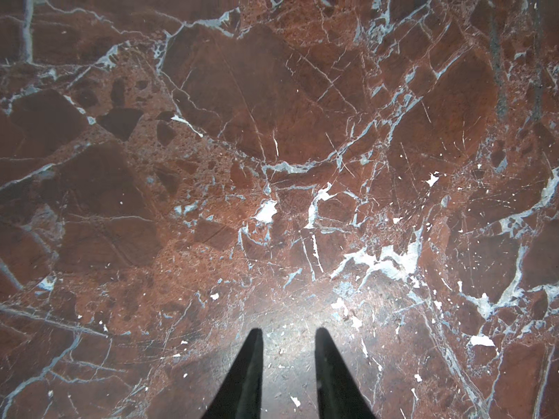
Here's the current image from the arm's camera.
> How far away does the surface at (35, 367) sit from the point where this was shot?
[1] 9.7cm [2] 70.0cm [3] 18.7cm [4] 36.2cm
[3] 18.7cm
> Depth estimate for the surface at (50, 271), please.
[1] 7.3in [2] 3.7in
[1] 7.3in
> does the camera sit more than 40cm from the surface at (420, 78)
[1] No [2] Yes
[1] No
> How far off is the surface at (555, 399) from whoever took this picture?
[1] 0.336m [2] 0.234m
[2] 0.234m
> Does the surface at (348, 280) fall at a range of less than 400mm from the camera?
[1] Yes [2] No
[1] Yes
